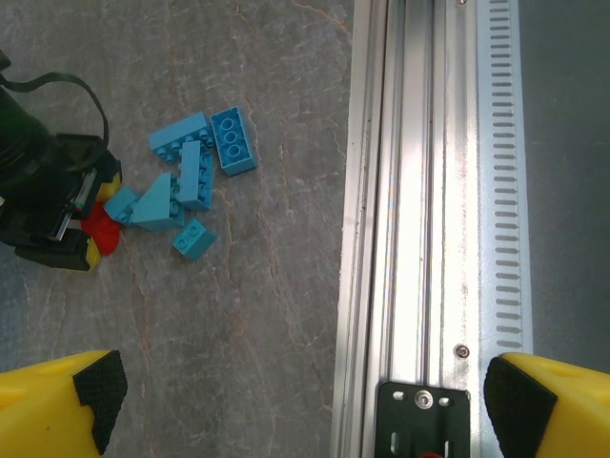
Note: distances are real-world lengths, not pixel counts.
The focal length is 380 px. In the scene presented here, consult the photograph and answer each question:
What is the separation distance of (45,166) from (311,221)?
8.66 inches

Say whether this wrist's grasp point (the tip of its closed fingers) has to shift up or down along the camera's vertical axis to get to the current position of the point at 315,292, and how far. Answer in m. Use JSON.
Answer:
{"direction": "down", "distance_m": 0.022}

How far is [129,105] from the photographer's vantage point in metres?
0.441

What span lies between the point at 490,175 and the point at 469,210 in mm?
39

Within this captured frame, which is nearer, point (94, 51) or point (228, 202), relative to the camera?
point (228, 202)

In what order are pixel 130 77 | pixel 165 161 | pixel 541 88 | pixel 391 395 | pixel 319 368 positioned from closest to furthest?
pixel 391 395 < pixel 319 368 < pixel 541 88 < pixel 165 161 < pixel 130 77

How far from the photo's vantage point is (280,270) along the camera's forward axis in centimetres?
35.4

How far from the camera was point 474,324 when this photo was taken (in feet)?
1.018

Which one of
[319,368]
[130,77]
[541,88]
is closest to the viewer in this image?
[319,368]

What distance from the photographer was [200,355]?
1.138 ft

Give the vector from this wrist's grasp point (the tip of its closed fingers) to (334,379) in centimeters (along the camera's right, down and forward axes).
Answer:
(2.8, 9.3, 22.6)

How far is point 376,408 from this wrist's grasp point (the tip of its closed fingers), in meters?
0.250

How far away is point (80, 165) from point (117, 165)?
50mm

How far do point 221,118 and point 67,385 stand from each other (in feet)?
1.158

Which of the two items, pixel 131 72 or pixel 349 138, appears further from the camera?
pixel 131 72

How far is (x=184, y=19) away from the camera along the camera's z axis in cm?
46.1

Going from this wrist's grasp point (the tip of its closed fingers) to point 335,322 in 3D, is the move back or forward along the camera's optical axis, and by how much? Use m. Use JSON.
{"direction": "forward", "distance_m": 0.238}

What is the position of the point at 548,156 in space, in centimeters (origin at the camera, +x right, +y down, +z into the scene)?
(22.4, -6.6, 33.5)

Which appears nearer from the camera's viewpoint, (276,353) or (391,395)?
(391,395)

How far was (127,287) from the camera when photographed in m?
0.379

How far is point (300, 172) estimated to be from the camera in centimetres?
37.7

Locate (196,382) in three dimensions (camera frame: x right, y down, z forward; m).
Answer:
(-0.095, 0.139, 0.341)

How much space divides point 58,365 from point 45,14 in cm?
61.8

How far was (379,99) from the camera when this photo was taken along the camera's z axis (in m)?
0.384

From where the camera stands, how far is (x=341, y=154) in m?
0.373

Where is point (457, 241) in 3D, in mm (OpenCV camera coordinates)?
(140, 11, 331)

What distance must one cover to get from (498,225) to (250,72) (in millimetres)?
304
